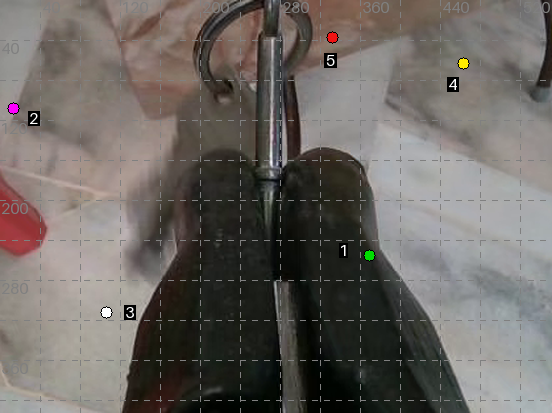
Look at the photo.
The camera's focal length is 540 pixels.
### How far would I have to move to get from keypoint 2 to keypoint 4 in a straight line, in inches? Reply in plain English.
Roughly 32.5 inches in a straight line.

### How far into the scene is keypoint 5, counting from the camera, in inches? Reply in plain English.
Keypoint 5 sits about 25.5 inches away.

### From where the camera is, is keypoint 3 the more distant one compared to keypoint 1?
Yes

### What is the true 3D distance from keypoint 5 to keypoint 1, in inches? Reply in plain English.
I get 24.4 inches.

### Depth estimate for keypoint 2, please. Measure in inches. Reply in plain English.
I'd say 36.1 inches.

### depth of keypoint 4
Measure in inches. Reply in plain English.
Depth: 39.0 inches.

